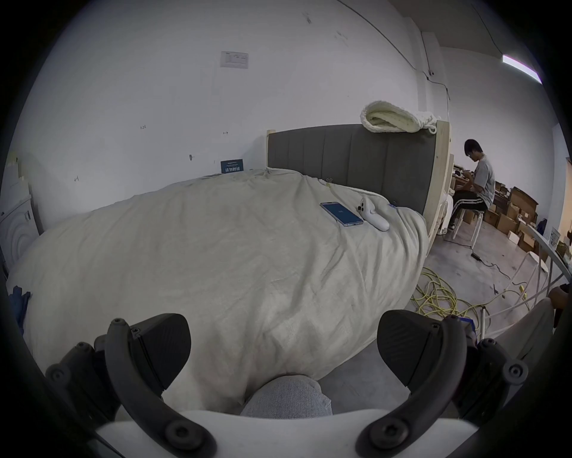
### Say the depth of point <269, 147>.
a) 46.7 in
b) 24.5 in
a)

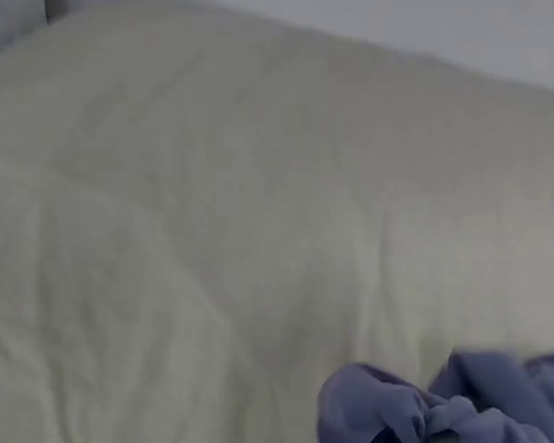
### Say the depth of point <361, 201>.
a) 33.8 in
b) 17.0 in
b)

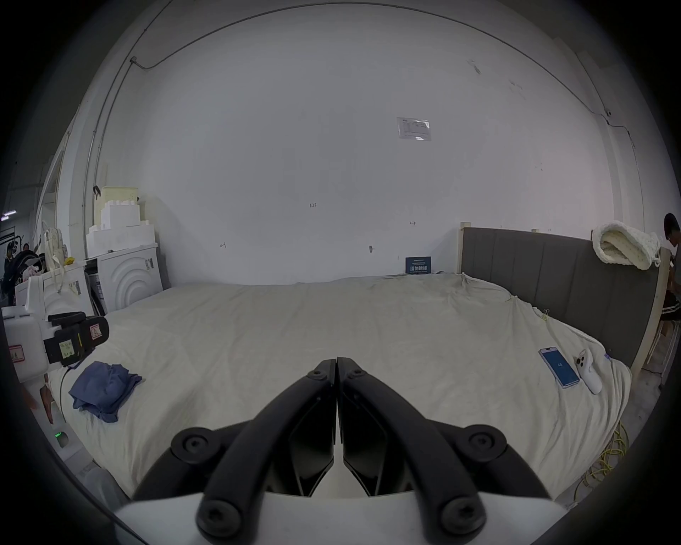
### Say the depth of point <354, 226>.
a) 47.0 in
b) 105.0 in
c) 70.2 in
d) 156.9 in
a)

